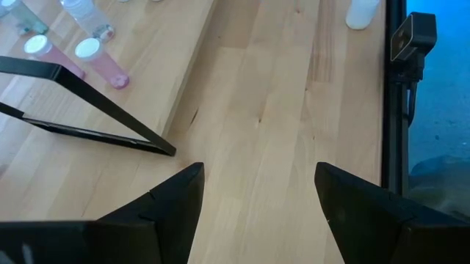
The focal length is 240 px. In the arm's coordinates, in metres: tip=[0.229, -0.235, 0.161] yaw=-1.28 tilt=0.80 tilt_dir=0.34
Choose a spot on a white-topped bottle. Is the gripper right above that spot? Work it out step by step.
White-topped bottle: at (90, 51)
Where the gripper would land: (256, 218)
Error right in the image ≈ -0.166 m
Error up in the image ≈ 0.155 m
Image right, in the arm's axes = (cos(yaw), sin(yaw)) = (cos(-1.28), sin(-1.28)) = (0.287, -0.958)
Image up, in the arm's axes = (-sin(yaw), cos(yaw)) = (0.958, 0.287)
Move = error right × image right + error up × image up = -0.166 × (0.287, -0.958) + 0.155 × (0.958, 0.287) = (0.101, 0.204) m
Goal = tip + move = (0.229, -0.235) + (0.101, 0.204) = (0.330, -0.031) m
Length of the move = √(0.101² + 0.204²) = 0.228 m
Lined up (within 0.02 m)? 0.228 ≥ 0.02, so no
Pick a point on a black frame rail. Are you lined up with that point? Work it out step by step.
Black frame rail: at (53, 72)
Where the gripper would land: (256, 218)
Error right in the image ≈ -0.119 m
Error up in the image ≈ 0.065 m
Image right, in the arm's axes = (cos(yaw), sin(yaw)) = (cos(-1.28), sin(-1.28)) = (0.287, -0.958)
Image up, in the arm's axes = (-sin(yaw), cos(yaw)) = (0.958, 0.287)
Move = error right × image right + error up × image up = -0.119 × (0.287, -0.958) + 0.065 × (0.958, 0.287) = (0.028, 0.133) m
Goal = tip + move = (0.229, -0.235) + (0.028, 0.133) = (0.257, -0.102) m
Length of the move = √(0.028² + 0.133²) = 0.136 m
Lined up (within 0.02 m)? 0.136 ≥ 0.02, so no
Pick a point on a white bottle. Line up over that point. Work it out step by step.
White bottle: at (89, 15)
Where the gripper would land: (256, 218)
Error right in the image ≈ -0.206 m
Error up in the image ≈ 0.241 m
Image right, in the arm's axes = (cos(yaw), sin(yaw)) = (cos(-1.28), sin(-1.28)) = (0.287, -0.958)
Image up, in the arm's axes = (-sin(yaw), cos(yaw)) = (0.958, 0.287)
Move = error right × image right + error up × image up = -0.206 × (0.287, -0.958) + 0.241 × (0.958, 0.287) = (0.172, 0.267) m
Goal = tip + move = (0.229, -0.235) + (0.172, 0.267) = (0.401, 0.032) m
Length of the move = √(0.172² + 0.267²) = 0.318 m
Lined up already (within 0.02 m)? 0.318 ≥ 0.02, so no
